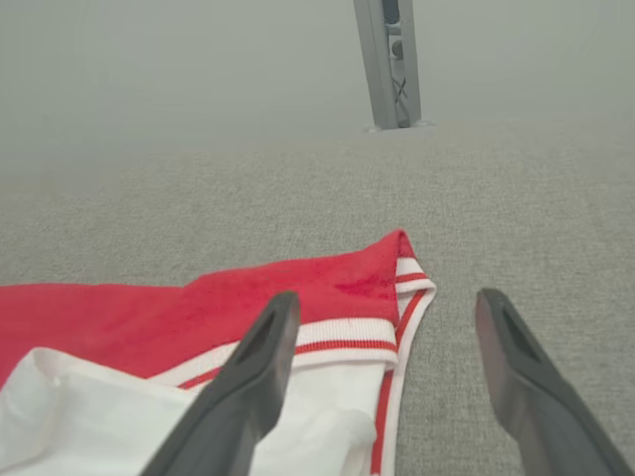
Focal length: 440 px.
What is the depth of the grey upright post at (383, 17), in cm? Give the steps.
Actual span ~ 7.2 cm
Edge pixels: (356, 21), (412, 13)
Span in pixels = sqrt((412 - 356)**2 + (21 - 13)**2) = 57 px
Depth = focal length * actual span / span in pixels = 440 * 7.2 / 57 = 55.6 cm
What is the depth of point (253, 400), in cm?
7.8
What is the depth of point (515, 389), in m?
0.083
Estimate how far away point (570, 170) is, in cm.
25.8
